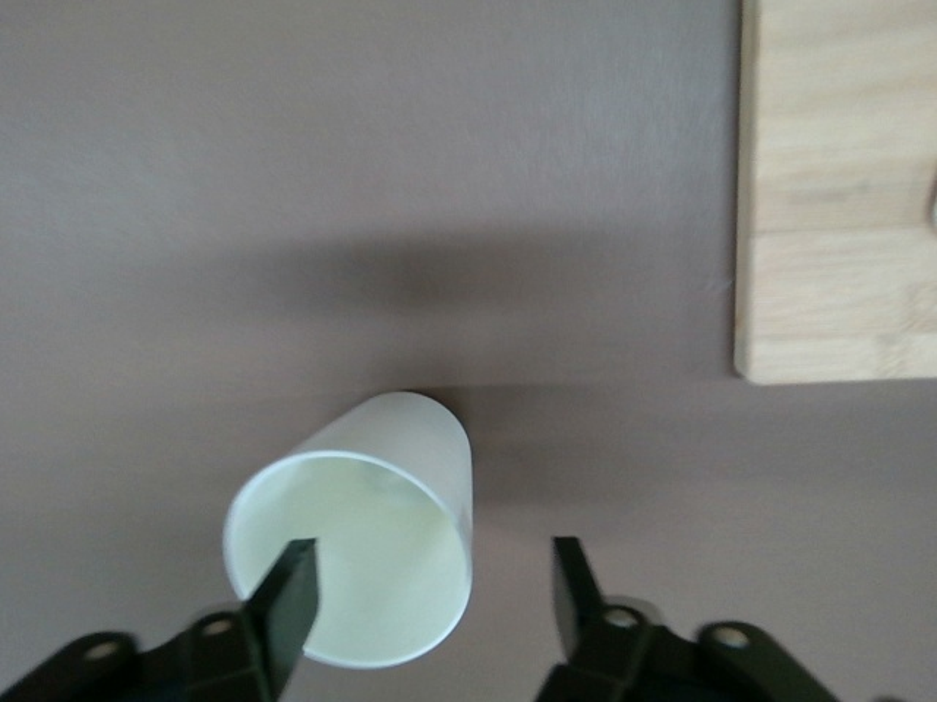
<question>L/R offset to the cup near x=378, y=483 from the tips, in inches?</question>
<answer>1.1 in left</answer>
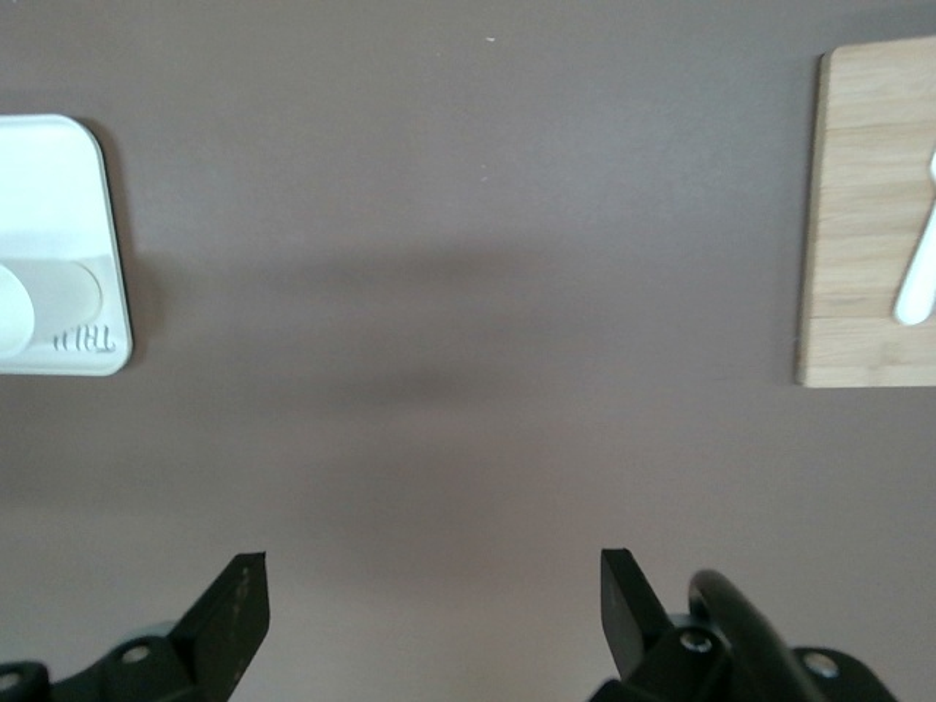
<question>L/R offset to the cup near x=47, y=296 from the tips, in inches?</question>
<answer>12.5 in left</answer>
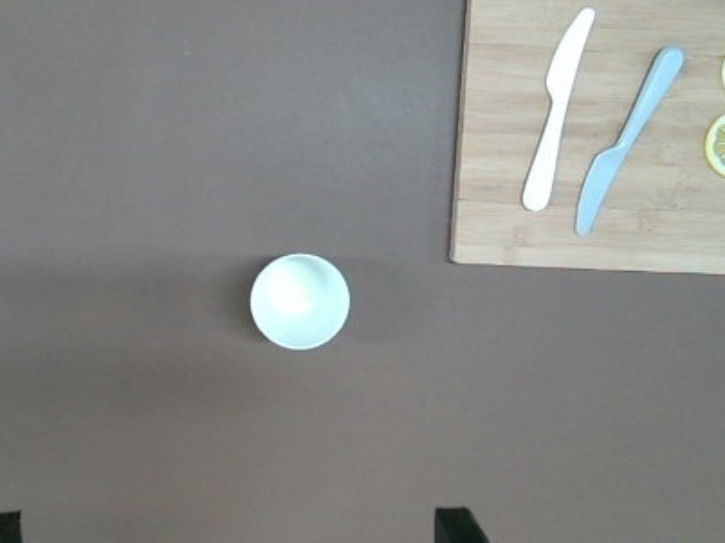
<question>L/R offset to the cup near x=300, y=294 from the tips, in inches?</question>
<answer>1.4 in right</answer>
